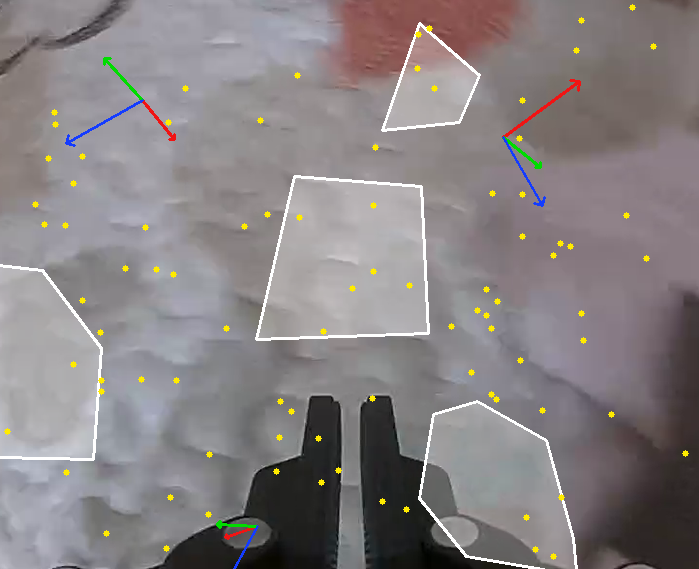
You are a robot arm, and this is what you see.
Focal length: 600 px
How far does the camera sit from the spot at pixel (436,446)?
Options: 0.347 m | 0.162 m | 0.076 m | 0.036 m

0.162 m

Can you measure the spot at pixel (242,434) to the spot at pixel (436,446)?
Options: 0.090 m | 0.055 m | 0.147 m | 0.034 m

0.055 m

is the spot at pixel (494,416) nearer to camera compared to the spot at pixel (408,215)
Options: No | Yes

Yes

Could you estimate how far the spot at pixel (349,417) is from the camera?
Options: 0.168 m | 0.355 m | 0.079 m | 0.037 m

0.168 m

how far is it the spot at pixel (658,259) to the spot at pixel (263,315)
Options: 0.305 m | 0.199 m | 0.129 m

0.129 m

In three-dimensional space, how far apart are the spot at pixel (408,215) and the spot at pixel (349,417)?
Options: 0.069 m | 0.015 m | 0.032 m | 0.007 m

0.069 m

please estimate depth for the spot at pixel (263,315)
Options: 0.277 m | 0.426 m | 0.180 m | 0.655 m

0.180 m

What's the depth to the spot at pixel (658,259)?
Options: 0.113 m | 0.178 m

0.178 m

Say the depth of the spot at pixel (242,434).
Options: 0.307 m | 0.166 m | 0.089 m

0.166 m

